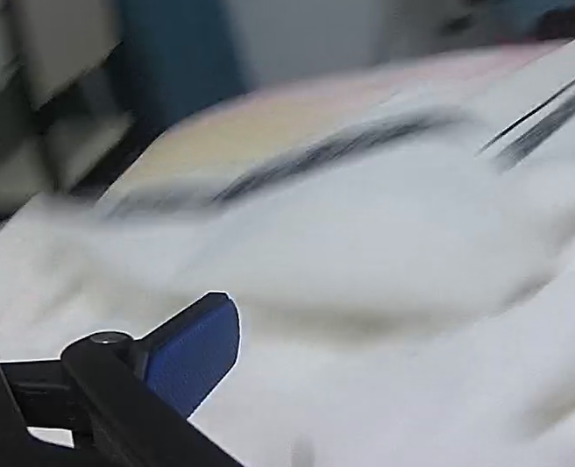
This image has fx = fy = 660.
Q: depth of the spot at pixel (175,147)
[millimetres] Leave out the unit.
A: 724
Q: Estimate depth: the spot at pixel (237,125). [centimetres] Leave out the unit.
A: 70.2
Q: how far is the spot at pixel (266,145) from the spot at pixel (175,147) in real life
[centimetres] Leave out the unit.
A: 14.2
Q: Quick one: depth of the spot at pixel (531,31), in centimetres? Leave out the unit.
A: 133.4
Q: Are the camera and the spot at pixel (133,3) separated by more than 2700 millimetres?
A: No.
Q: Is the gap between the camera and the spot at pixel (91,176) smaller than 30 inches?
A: No.
